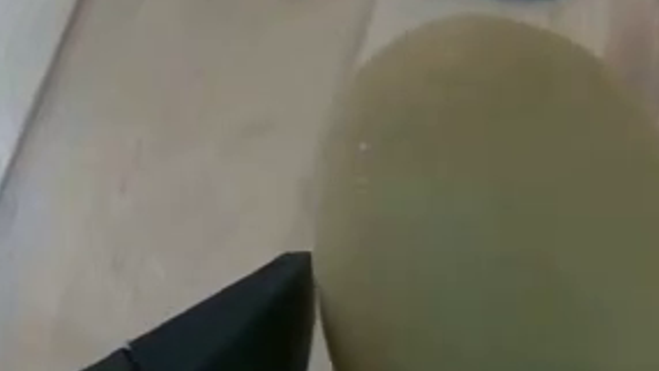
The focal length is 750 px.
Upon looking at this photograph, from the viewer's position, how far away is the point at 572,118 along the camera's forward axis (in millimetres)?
84

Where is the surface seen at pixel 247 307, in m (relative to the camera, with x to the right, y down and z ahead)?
(-0.009, 0.014, 0.089)

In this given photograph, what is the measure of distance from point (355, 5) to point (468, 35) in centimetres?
4.9

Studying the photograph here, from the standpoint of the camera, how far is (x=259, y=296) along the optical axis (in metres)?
0.092

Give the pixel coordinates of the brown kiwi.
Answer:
(535, 289)

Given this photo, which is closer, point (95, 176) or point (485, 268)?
point (485, 268)

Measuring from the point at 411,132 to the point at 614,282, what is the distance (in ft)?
0.096

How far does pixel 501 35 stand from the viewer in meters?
0.095

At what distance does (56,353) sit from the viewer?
0.127 metres

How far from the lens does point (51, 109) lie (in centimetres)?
14.2

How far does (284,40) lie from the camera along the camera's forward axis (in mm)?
141

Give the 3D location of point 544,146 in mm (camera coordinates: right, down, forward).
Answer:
(24, -4, 81)

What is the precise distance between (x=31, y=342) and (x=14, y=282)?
11 millimetres

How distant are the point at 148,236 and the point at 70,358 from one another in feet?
0.073

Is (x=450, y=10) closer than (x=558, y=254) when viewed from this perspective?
No

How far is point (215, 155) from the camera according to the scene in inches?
5.32

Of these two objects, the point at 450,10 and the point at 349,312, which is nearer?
the point at 349,312

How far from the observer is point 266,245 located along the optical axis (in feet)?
0.421
